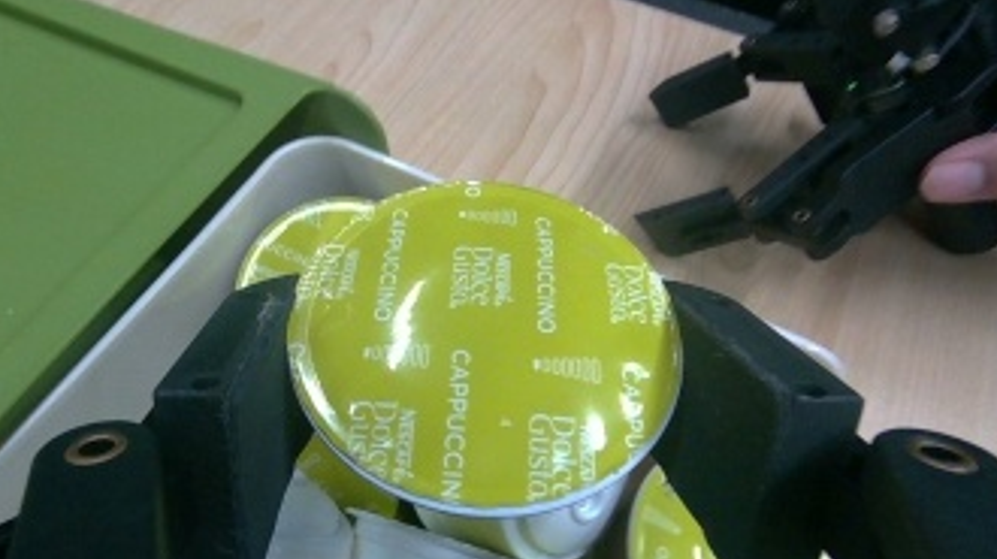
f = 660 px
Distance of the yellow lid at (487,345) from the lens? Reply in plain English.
The yellow lid at (487,345) appears at a camera distance of 9 centimetres.
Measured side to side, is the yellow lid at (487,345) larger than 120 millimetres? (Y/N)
N
